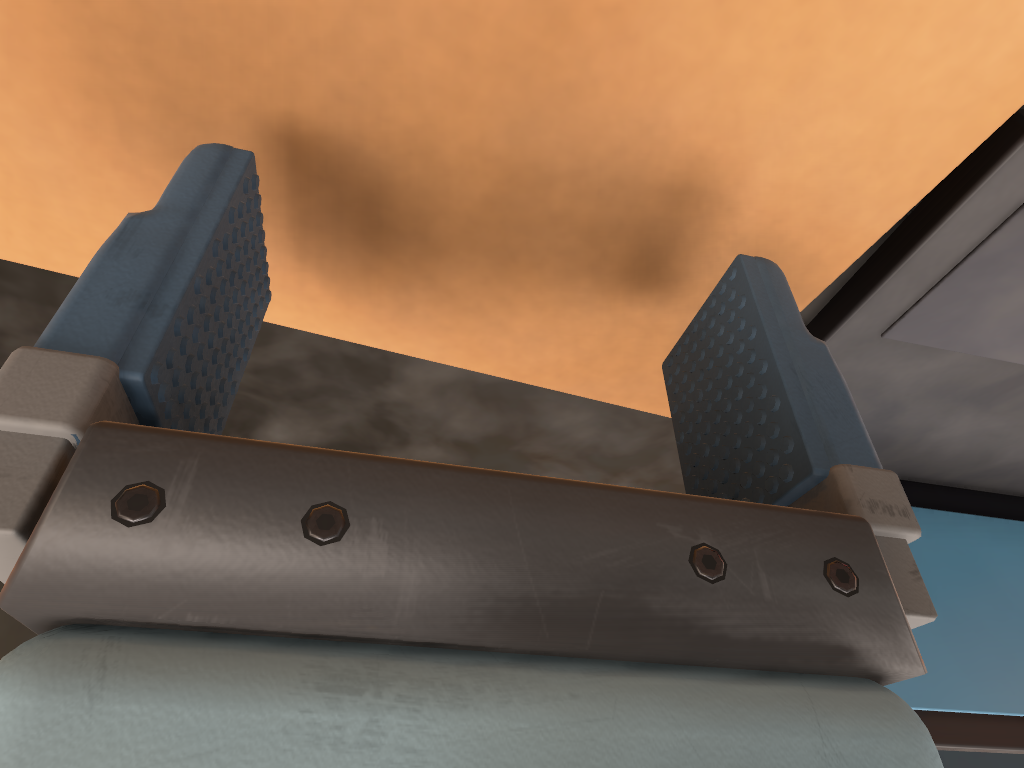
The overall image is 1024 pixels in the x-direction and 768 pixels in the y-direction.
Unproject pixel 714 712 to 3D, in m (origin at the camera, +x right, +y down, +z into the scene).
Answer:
(0.020, 0.032, 0.059)

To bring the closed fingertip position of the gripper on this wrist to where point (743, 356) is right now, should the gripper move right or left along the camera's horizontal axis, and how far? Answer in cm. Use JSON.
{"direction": "right", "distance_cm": 4.9}

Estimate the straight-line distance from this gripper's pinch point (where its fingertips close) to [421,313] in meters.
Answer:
0.043

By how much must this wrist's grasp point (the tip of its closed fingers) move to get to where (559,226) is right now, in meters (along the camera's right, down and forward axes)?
(0.015, -0.014, 0.013)

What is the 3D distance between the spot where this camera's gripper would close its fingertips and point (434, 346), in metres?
0.053

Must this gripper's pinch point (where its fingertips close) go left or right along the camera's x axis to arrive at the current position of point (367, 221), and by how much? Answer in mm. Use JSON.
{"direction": "left", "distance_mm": 31}

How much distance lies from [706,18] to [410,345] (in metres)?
0.110

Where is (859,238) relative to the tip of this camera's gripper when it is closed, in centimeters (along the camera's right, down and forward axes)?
(8.8, -1.2, 1.5)

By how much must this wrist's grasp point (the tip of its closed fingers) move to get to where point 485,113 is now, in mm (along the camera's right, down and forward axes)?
(-2, -31, -9)

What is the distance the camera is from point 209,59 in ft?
0.369

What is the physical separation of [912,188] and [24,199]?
7.96 inches

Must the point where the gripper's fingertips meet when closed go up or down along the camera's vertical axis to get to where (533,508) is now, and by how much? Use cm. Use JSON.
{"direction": "down", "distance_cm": 3.8}

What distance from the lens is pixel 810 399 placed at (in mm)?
100

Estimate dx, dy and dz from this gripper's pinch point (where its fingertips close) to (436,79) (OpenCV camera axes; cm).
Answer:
(-1.1, -3.5, -1.4)

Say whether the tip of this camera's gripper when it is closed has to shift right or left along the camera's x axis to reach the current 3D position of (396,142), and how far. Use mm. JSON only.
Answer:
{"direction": "left", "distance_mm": 21}

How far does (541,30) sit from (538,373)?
10.0 centimetres

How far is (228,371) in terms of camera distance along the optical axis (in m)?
0.111

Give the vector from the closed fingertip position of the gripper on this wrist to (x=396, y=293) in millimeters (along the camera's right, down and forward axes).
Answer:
(-27, -1, 31)

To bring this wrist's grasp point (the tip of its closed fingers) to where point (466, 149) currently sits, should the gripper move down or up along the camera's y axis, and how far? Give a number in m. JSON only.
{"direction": "up", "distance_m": 0.026}

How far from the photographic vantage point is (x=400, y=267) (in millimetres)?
153
